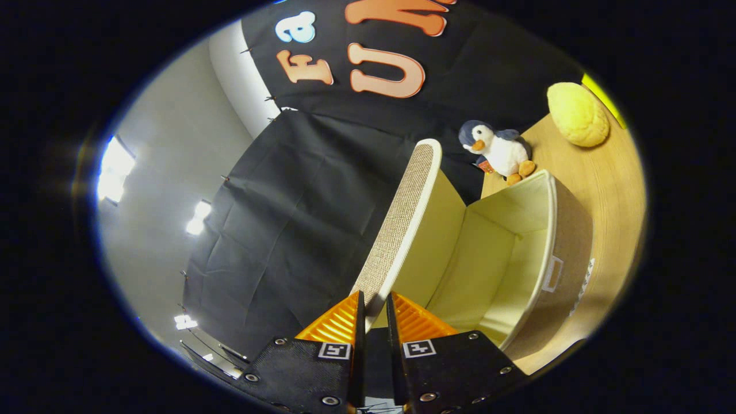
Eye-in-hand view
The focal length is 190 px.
Relative to the camera, the storage box at (518, 252) sits at a depth of 31 centimeters.
Measured from the camera, pixel (400, 116) is 84 centimeters away.
From the plush penguin at (497, 150) to the storage box at (518, 252) it is 30 centimeters.
The distance from pixel (327, 222) to pixel (391, 73) is 83 centimeters.
Seen from the camera, the plush penguin at (497, 150) lies at a depth of 40 centimeters.
The distance separating pixel (301, 269) and pixel (332, 188) is roughly 49 centimeters.
Measured from the camera, pixel (391, 73) is 54 centimeters away.
